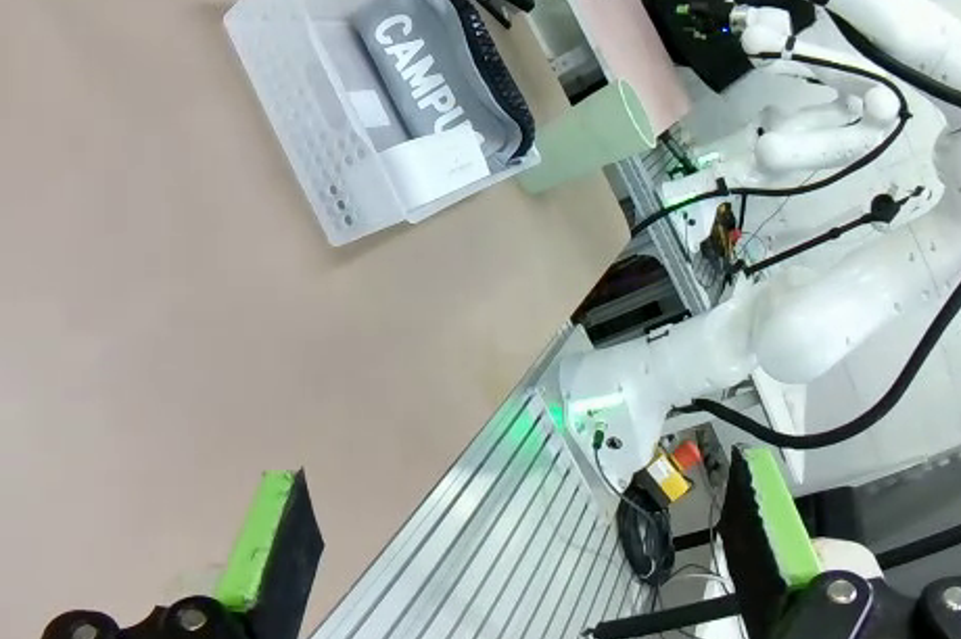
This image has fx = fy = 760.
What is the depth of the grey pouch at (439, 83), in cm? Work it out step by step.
Physical size: about 10.5 cm
Edge pixels: (396, 106), (498, 53)
Size in pixels = sqrt((498 - 396)^2 + (106 - 53)^2) = 115 px
Depth = focal length * physical size / size in pixels = 760 * 10.5 / 115 = 69.4 cm
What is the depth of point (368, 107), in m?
0.660
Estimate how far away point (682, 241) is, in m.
1.901
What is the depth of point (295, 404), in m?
0.453
